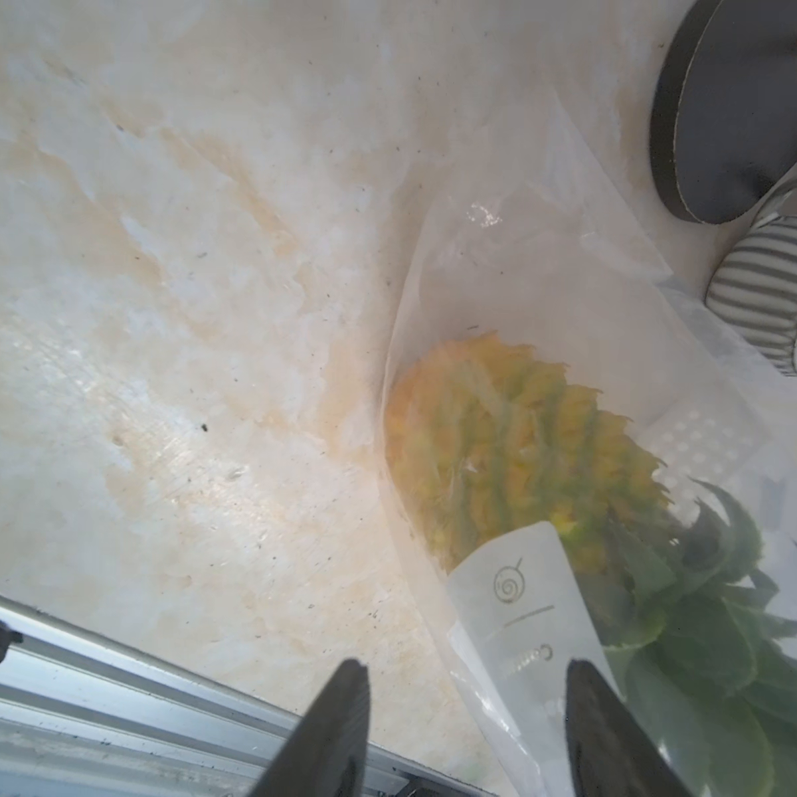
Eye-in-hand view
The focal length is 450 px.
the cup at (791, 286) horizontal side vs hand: right
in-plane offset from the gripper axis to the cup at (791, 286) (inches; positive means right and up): 8.7, 1.1
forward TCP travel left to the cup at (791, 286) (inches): 9.1
